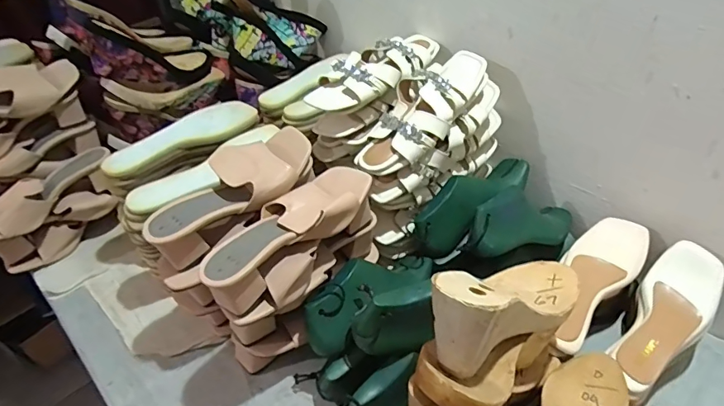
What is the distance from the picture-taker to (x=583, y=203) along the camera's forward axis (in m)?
0.741

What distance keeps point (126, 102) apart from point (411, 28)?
1.672 feet

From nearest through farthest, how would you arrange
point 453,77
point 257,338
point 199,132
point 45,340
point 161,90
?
1. point 257,338
2. point 453,77
3. point 199,132
4. point 161,90
5. point 45,340

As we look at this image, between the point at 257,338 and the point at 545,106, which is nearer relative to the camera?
the point at 257,338

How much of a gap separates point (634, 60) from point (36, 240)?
36.74 inches

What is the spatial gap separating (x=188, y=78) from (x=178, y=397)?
57.9 cm

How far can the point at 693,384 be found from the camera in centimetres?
63.0

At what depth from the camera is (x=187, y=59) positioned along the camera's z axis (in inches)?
35.16

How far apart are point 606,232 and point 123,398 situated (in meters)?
0.711

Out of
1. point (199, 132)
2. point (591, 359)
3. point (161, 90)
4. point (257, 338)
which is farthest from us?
point (161, 90)

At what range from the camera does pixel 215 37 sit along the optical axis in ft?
3.054

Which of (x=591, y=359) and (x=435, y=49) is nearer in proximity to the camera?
(x=591, y=359)

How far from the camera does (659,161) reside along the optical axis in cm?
62.0

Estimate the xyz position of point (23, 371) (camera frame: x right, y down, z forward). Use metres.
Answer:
(-0.971, 0.485, 1.324)

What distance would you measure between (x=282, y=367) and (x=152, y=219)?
0.281 meters

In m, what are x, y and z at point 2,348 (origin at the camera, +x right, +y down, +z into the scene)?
(-1.005, 0.407, 1.287)

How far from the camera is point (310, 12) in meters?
0.991

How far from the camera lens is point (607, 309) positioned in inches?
27.71

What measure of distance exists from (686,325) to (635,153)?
9.11 inches

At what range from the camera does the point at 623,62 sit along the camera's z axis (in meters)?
0.589

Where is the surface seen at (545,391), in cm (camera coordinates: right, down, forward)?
(20.0, 20.5, 50.1)

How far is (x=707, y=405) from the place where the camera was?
60.6 cm

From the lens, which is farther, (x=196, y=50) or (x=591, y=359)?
(x=196, y=50)
